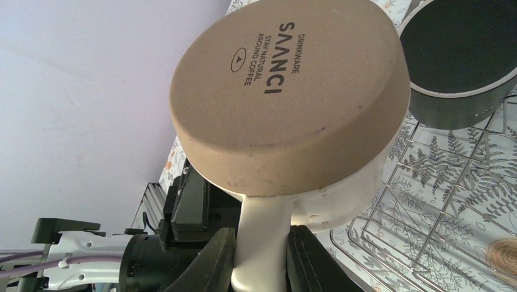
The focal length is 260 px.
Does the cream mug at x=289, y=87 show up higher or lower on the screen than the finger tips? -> Higher.
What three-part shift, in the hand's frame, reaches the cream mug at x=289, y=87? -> Right by 0.008 meters, up by 0.052 meters, forward by 0.016 meters.
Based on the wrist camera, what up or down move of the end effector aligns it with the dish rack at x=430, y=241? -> Down by 0.146 meters.
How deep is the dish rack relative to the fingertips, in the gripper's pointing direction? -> ~0.149 meters.
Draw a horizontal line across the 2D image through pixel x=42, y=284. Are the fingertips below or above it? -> Above.
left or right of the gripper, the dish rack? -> Right.
